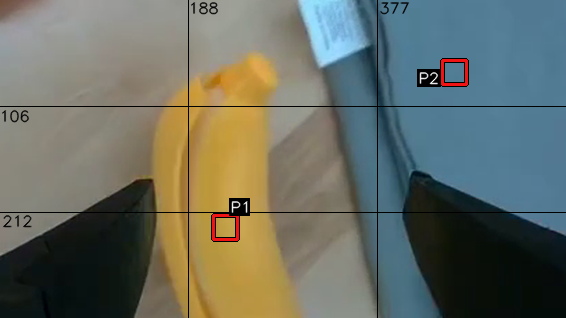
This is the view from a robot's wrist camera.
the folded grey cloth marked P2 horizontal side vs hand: Right
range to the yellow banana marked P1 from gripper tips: 22 mm
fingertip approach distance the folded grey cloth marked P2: 76 mm
